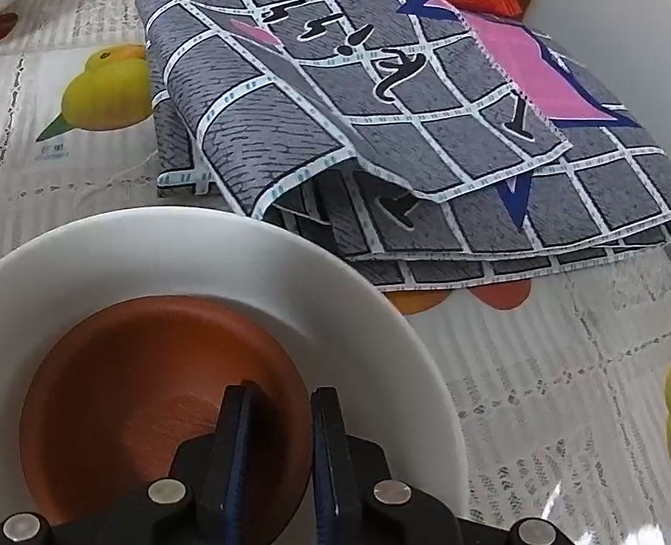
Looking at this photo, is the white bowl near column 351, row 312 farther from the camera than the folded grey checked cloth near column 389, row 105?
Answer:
No.
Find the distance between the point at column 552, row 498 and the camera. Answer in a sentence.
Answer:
Seen from the camera, the point at column 552, row 498 lies at a depth of 0.150 m.
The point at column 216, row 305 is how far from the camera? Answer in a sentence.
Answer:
The point at column 216, row 305 is at a depth of 0.113 m.
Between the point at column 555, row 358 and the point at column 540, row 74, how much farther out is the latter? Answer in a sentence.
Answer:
The depth offset of the point at column 540, row 74 relative to the point at column 555, row 358 is 0.053 m.
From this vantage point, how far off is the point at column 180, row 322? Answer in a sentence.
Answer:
Measured from the camera, the point at column 180, row 322 is 0.110 m away.
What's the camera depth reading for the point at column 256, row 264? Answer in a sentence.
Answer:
The estimated depth of the point at column 256, row 264 from the camera is 0.114 m.
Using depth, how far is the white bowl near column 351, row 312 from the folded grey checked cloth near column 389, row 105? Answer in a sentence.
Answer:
The vector from the white bowl near column 351, row 312 to the folded grey checked cloth near column 389, row 105 has a length of 0.122 m.
